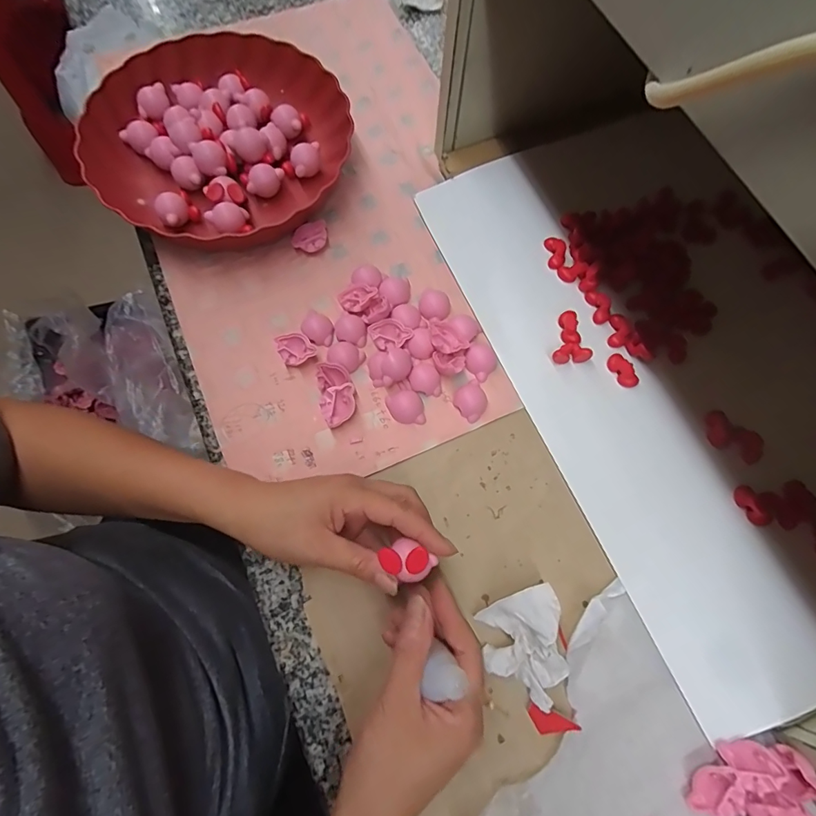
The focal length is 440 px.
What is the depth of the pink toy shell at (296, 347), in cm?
38.4
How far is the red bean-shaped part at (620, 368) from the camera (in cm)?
37.5
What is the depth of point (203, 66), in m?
0.404
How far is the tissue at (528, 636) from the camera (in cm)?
31.4
